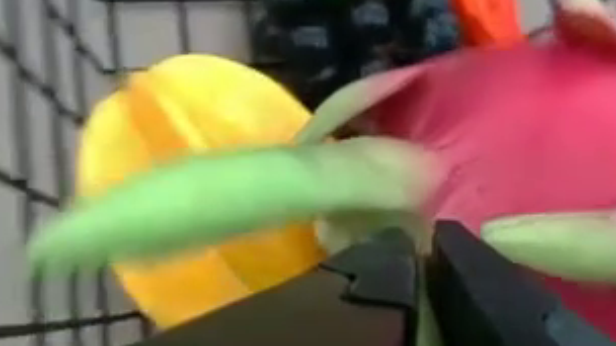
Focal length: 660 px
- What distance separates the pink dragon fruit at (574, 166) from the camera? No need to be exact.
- About 12 centimetres
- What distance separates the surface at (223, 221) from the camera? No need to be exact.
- About 11 centimetres
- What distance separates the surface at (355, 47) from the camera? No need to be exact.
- About 22 centimetres
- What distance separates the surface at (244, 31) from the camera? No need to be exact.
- About 25 centimetres
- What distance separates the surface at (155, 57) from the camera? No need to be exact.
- About 24 centimetres
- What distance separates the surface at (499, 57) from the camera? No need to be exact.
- About 13 centimetres
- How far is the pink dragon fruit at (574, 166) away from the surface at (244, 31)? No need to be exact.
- About 16 centimetres
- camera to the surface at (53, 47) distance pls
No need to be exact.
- About 23 centimetres
